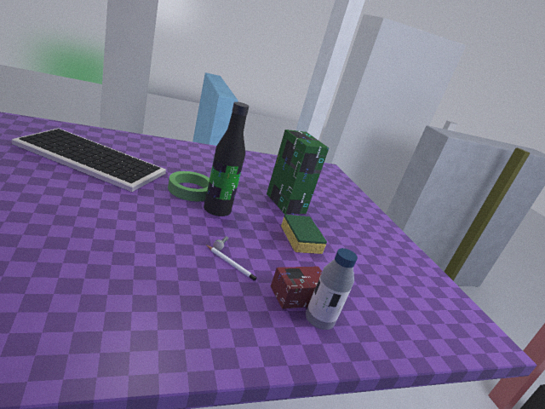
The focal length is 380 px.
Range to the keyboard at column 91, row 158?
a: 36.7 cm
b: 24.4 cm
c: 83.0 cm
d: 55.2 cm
c

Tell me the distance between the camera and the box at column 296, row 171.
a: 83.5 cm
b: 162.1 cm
a

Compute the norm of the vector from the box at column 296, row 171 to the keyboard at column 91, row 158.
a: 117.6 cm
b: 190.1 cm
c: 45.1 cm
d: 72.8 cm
c

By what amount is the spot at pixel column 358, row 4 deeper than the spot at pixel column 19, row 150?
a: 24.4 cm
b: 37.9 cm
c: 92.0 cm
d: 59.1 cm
c

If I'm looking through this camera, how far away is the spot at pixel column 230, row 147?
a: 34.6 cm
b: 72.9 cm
b

